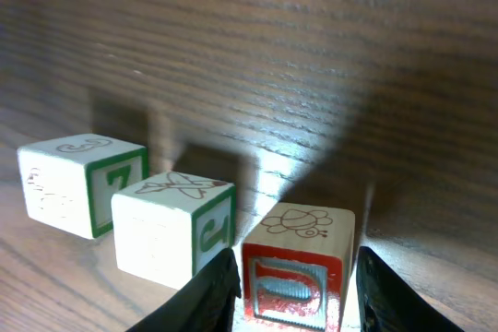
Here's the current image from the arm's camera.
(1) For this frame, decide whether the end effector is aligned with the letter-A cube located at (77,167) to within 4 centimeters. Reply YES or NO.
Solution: NO
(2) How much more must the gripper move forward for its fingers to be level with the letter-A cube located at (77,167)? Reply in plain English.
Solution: Measured along the approach axis, the fingertips are short of the letter-A cube located at (77,167) by 1.9 centimeters.
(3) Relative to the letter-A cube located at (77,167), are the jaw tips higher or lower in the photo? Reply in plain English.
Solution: The jaw tips are lower in the photo.
